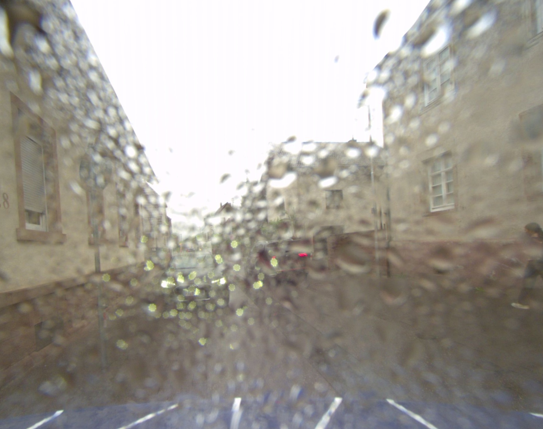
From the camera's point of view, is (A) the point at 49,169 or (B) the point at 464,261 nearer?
(A) the point at 49,169

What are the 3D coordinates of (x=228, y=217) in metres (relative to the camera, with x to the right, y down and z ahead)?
(-10.69, 0.83, 71.00)

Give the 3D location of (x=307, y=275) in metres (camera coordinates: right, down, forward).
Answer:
(1.15, 2.05, 9.93)

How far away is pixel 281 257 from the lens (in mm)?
9947

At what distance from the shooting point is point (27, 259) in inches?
155

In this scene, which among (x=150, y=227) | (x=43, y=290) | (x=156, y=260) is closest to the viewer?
(x=43, y=290)

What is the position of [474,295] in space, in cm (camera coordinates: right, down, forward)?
(473, 196, 742)

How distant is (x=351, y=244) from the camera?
1297 centimetres

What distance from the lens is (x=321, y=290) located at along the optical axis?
31.4ft

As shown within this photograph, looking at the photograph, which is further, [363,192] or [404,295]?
[363,192]

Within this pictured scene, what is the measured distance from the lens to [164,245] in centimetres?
2525

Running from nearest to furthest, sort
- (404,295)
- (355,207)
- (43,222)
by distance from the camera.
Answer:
(43,222)
(404,295)
(355,207)

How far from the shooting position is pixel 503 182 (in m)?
6.93

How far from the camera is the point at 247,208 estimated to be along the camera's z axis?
93.9 ft

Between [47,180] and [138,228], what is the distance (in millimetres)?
8370

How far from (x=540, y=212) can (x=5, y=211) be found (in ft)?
29.2

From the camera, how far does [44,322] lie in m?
4.14

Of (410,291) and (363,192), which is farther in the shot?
(363,192)

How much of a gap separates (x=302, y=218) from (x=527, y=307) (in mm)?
15793

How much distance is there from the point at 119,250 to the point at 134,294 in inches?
85.8

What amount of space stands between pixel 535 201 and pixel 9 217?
29.1 feet

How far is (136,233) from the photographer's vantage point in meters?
12.8

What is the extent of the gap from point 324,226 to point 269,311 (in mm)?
14737
